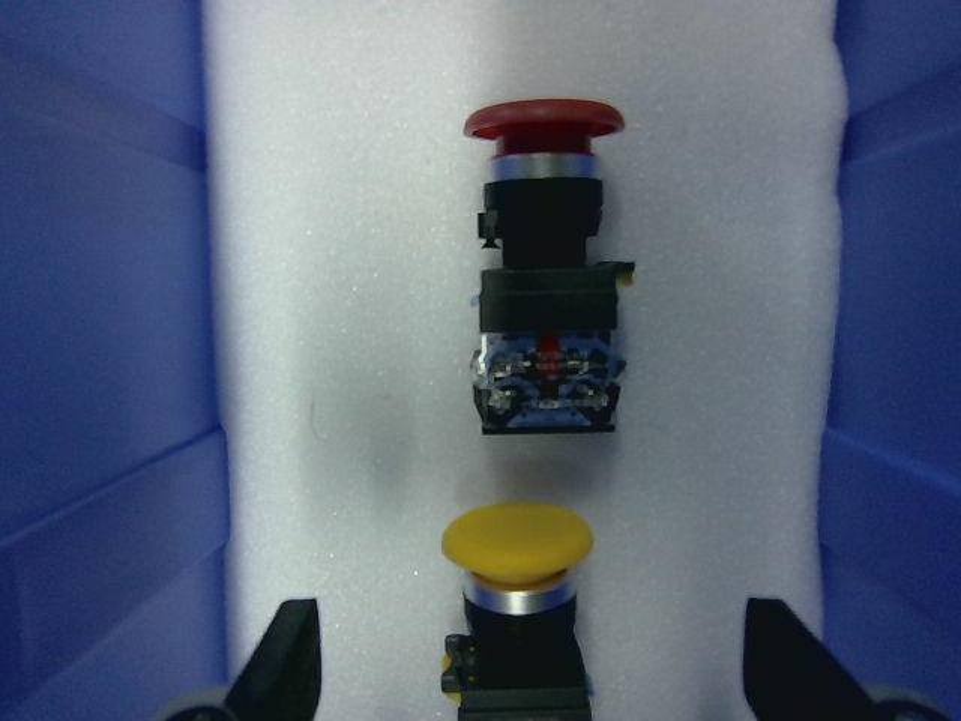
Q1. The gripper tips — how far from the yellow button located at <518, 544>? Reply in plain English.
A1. Close to 0.7 inches.

